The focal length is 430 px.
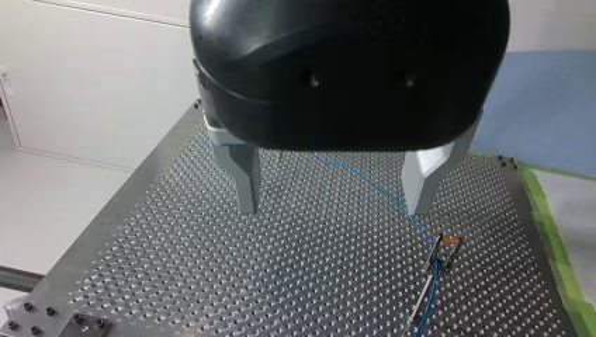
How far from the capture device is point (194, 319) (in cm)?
58.6

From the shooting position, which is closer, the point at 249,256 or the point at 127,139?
the point at 249,256

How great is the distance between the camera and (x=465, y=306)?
2.189ft

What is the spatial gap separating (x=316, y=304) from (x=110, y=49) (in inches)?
55.18

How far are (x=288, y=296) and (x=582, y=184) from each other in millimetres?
811

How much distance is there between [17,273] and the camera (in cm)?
64.4

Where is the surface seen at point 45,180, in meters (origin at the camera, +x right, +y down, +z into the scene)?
(-1.120, -0.006, 1.868)

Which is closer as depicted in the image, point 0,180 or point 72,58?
point 72,58

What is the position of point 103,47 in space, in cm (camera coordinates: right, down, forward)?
(-74.8, -50.6, 160.9)

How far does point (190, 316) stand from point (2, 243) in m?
1.357

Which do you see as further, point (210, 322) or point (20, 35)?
point (20, 35)

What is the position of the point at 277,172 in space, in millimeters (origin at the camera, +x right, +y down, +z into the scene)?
(-53, -21, 896)

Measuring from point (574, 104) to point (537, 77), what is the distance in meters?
0.134

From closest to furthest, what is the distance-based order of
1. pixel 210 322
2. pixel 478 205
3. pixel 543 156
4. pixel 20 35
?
pixel 210 322 → pixel 478 205 → pixel 543 156 → pixel 20 35

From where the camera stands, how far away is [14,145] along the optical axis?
203.4 centimetres

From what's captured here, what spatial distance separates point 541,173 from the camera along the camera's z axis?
1.042 metres

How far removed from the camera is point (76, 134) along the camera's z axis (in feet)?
6.158

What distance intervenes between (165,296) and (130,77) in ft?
4.255

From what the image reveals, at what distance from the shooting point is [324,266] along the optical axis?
696mm

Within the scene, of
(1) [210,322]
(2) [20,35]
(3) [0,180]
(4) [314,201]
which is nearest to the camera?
(1) [210,322]

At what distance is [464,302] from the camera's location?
67.4cm

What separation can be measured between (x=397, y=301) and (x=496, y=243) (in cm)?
26.7

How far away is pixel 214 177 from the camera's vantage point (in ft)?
2.785
